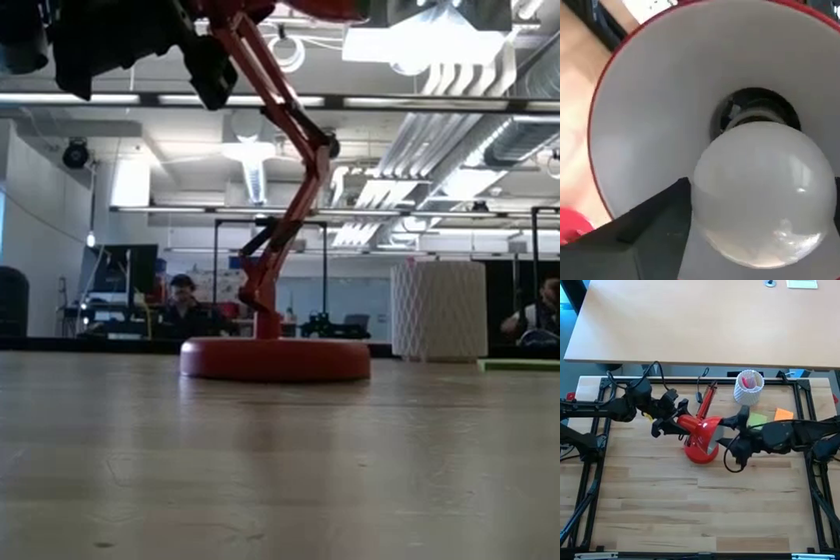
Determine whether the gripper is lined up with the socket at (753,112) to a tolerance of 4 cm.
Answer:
Yep
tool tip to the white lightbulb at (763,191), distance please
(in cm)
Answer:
1.9 cm
